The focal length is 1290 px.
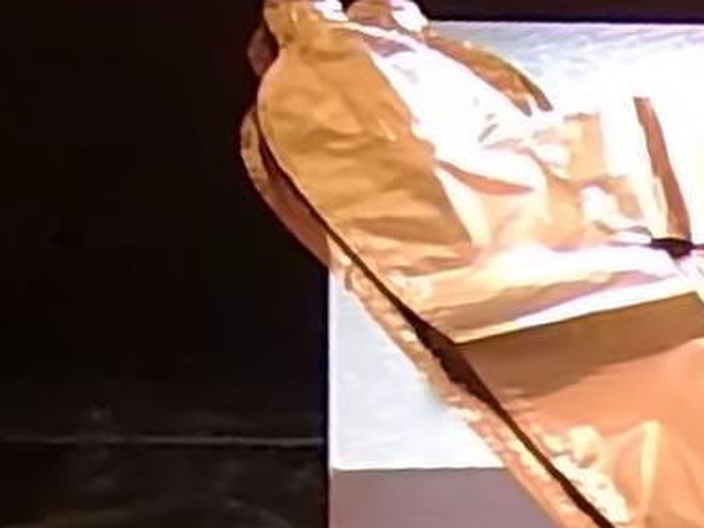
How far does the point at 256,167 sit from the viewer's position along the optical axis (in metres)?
0.637

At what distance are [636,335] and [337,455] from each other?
13.9cm

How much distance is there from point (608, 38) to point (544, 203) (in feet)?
0.483

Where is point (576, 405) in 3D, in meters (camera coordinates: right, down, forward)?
(0.092, 0.058, 0.519)

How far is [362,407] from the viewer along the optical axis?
1.757 ft

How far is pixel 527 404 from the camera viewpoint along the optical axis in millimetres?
524

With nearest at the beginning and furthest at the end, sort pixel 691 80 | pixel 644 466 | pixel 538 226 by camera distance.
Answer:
pixel 644 466, pixel 538 226, pixel 691 80

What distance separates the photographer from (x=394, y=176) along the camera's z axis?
0.621 meters

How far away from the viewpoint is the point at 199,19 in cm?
104.5

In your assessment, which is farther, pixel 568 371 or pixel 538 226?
pixel 538 226

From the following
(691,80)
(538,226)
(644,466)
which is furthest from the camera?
(691,80)

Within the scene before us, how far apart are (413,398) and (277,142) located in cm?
16.1

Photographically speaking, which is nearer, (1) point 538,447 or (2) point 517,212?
(1) point 538,447

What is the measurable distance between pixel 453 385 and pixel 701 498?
11.3 cm

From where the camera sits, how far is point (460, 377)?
0.546 meters

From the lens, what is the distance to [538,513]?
0.503 metres

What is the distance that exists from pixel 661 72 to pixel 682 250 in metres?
0.145

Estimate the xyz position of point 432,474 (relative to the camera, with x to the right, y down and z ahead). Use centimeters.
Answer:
(3.3, 8.5, 51.9)

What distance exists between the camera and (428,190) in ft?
2.024

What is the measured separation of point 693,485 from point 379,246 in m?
0.178

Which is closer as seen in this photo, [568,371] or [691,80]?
[568,371]

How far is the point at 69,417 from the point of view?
4.719 feet

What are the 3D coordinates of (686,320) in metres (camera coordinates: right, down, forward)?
(0.146, 0.025, 0.553)
